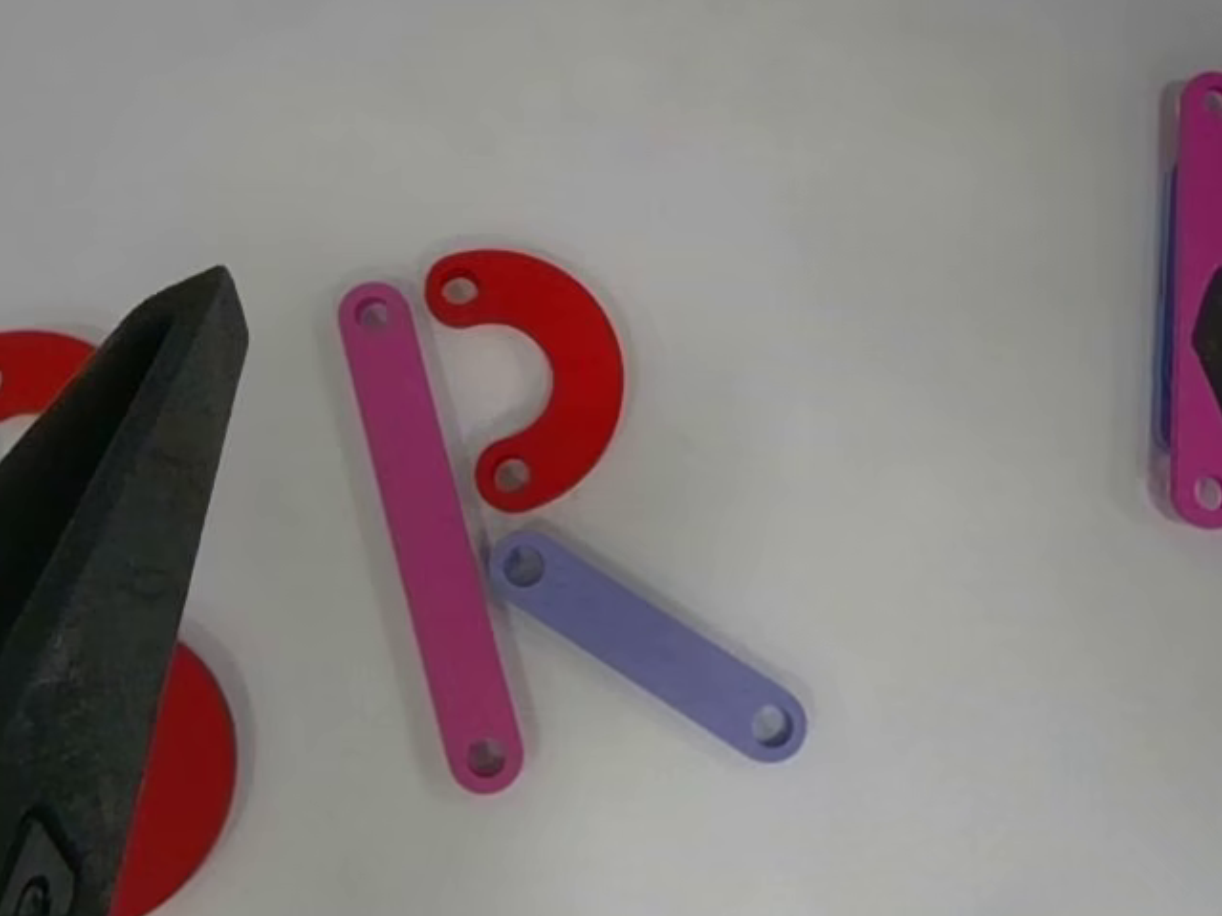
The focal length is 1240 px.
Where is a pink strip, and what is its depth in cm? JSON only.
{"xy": [427, 534], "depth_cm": 30.4}
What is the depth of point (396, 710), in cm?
29.7
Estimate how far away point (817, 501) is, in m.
0.319
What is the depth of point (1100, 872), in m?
0.300
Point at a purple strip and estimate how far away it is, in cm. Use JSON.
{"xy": [647, 643], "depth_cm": 30.1}
